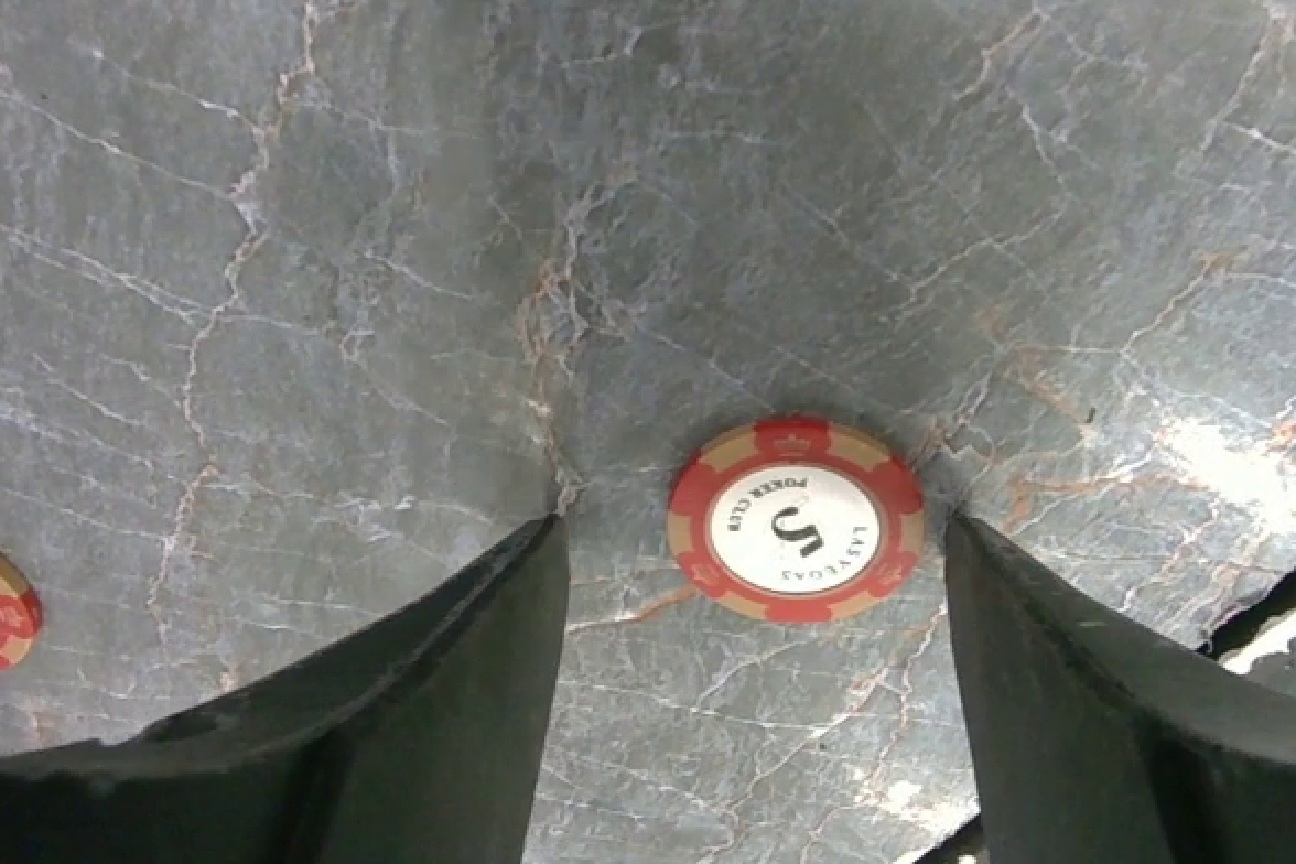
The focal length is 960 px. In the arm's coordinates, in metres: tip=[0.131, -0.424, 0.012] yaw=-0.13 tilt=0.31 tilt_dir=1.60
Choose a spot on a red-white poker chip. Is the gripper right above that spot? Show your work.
Red-white poker chip: pixel (796, 499)
Going straight down, the gripper lands at: (756, 534)
Offset right in the image ≈ 0.006 m
Offset up in the image ≈ 0.009 m
Image right, in the arm's axes = (cos(yaw), sin(yaw)) = (cos(-0.13), sin(-0.13)) = (0.992, -0.130)
Image up, in the arm's axes = (-sin(yaw), cos(yaw)) = (0.130, 0.992)
Move = offset right · image right + offset up · image up = 0.006 · (0.992, -0.130) + 0.009 · (0.130, 0.992) = (0.007, 0.008) m
Goal = tip + move = (0.131, -0.424) + (0.007, 0.008) = (0.138, -0.416) m
Distance to move = √(0.007² + 0.008²) = 0.011 m
Lined up (within 0.02 m)? 0.011 < 0.02, so yes
